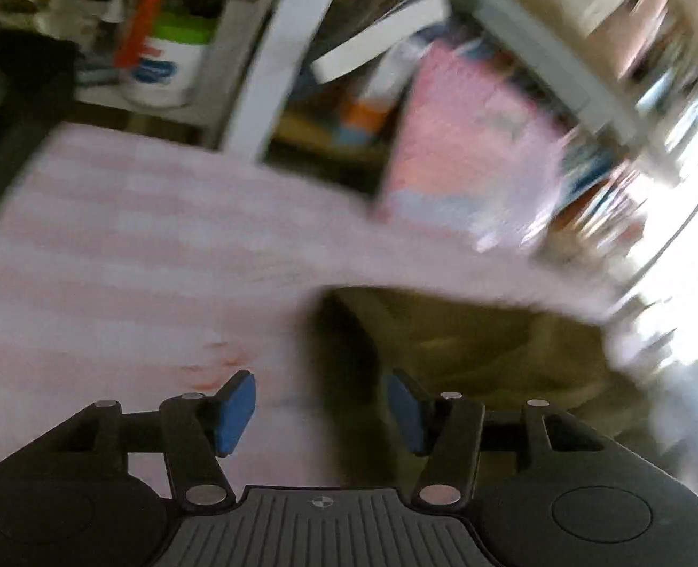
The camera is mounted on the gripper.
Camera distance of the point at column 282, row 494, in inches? 2.4 in.
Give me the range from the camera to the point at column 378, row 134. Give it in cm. 43.0 cm.
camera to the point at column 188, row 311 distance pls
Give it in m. 0.220 m.
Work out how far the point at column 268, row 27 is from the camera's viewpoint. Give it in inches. 11.8 in.
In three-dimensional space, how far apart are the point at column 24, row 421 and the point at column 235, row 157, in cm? 30.5 cm.
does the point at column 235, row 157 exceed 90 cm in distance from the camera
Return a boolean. False
